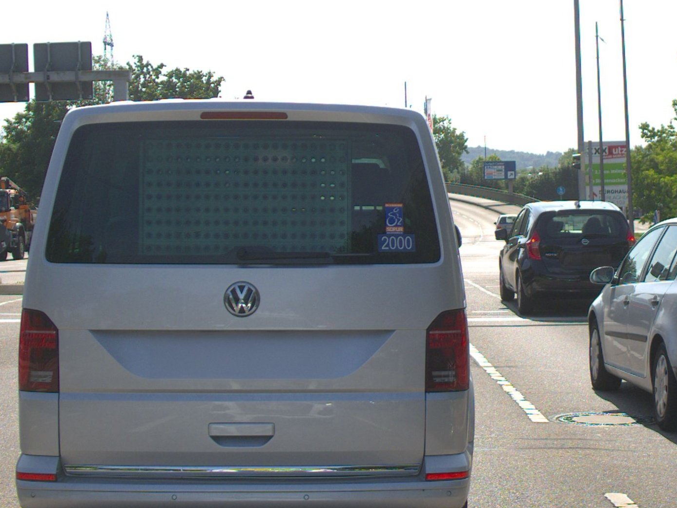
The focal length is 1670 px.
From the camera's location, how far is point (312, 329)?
6469 mm

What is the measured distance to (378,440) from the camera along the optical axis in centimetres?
625

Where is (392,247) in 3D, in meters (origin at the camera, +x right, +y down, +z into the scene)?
(0.20, -0.02, 6.28)

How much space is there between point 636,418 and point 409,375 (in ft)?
20.7

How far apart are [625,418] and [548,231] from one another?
10.2 meters

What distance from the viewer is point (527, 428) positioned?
1148cm

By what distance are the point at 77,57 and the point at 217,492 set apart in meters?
47.0

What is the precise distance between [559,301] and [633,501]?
1380 cm

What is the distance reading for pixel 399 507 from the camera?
243 inches

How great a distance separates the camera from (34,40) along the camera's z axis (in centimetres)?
5251

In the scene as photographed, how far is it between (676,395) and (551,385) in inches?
125

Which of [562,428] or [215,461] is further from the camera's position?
[562,428]

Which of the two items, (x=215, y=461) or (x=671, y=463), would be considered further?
(x=671, y=463)

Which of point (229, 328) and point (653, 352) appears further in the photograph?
point (653, 352)

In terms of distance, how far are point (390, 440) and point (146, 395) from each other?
0.93 m

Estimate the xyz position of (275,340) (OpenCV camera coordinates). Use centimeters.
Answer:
(-24, 32, 628)

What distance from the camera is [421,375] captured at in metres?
6.28

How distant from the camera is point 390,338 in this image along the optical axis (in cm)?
626

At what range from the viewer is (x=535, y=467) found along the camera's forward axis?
9.75 m

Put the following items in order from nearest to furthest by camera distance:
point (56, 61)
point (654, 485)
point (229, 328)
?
point (229, 328), point (654, 485), point (56, 61)

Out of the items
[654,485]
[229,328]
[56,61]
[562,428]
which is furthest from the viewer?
[56,61]

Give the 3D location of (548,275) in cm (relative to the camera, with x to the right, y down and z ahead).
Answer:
(274, 27, 2174)

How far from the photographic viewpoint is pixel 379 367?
6237 mm
